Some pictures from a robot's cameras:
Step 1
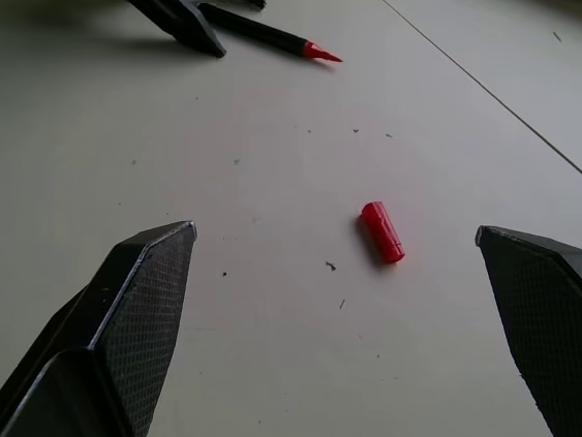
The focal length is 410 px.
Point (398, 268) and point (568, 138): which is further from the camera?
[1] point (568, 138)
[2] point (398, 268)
1
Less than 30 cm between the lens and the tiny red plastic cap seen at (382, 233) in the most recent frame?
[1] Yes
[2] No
1
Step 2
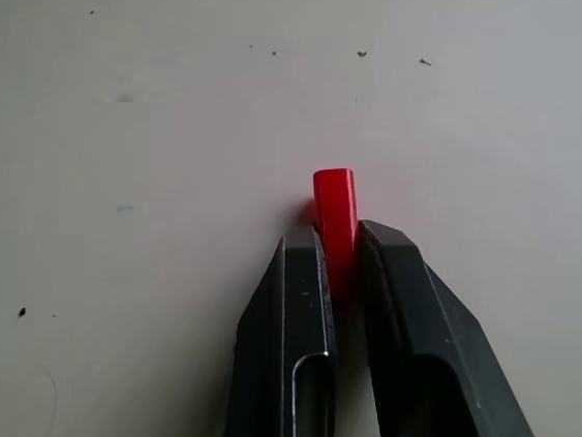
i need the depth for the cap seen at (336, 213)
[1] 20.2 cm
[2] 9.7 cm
2
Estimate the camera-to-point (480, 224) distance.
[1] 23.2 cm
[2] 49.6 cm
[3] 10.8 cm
3
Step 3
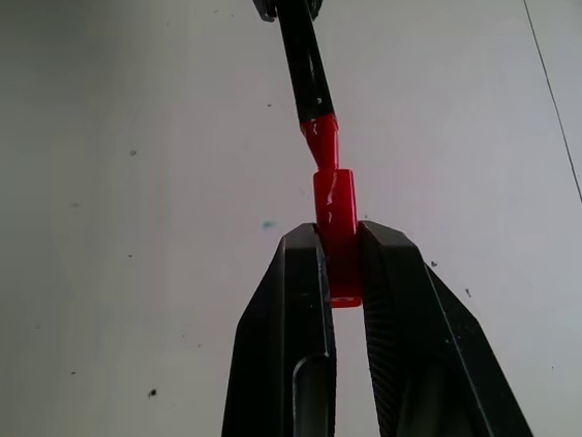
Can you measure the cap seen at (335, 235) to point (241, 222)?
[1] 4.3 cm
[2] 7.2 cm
2
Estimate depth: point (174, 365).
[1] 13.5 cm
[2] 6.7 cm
1
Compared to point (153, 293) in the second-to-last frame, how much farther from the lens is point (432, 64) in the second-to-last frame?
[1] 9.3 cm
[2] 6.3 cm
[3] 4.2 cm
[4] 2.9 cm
3
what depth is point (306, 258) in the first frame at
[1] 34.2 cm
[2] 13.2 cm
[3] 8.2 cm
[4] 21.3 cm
4
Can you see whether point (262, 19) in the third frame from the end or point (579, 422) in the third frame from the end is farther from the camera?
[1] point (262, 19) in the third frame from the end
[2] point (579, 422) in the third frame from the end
1
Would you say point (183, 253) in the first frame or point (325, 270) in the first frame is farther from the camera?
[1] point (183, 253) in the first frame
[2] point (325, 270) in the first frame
2
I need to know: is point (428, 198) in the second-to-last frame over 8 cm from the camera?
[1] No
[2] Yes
2
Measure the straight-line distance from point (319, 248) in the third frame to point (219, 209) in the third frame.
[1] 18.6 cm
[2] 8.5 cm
2
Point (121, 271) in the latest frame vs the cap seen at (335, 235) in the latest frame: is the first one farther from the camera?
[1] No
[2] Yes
2
